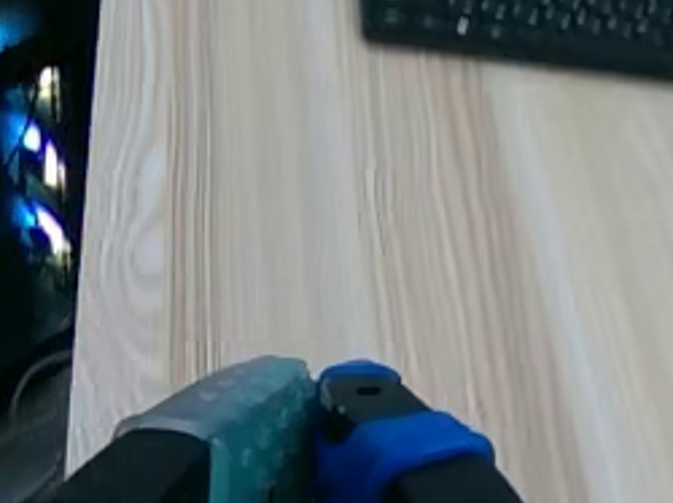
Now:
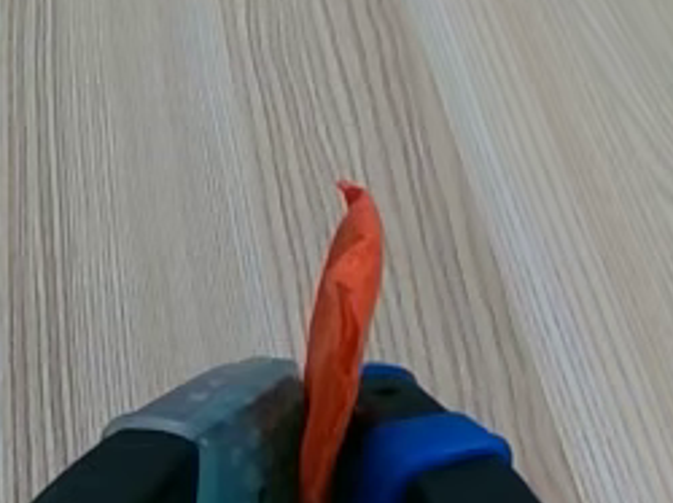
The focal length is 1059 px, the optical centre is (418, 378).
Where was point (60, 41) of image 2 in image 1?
[217, 197]
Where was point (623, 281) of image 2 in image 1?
out of view
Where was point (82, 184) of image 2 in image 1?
[231, 335]
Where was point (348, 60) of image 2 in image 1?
[460, 235]
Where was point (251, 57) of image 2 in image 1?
[378, 226]
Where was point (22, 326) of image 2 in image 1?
hidden
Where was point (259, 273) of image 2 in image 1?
hidden
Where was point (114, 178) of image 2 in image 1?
[258, 332]
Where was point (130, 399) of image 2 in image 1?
out of view
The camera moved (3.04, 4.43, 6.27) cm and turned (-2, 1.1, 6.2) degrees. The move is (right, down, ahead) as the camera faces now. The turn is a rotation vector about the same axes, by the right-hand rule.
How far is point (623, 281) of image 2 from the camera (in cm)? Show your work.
Match in image 1: out of view, so can't triangulate
Estimated depth ≈ 37.9 cm
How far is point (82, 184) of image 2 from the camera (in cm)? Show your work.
Match in image 1: (231, 335)
Lens distortion: small
With the camera's turn undone = (231, 335) rotated by (2, -1.1, -6.2) degrees = (204, 319)
Disparity in y = 319 - 184 = 135 px
Pixels from centre = 319 - 378 = -59 px
Depth = (focal length · move down - pixels from centre · move ahead) / disparity = (1059 · 4.43 - (-59) · 6.27) / 135 = (4691.37 - (-369.93)) / 135 = 5061.3 / 135 = 37.5 cm
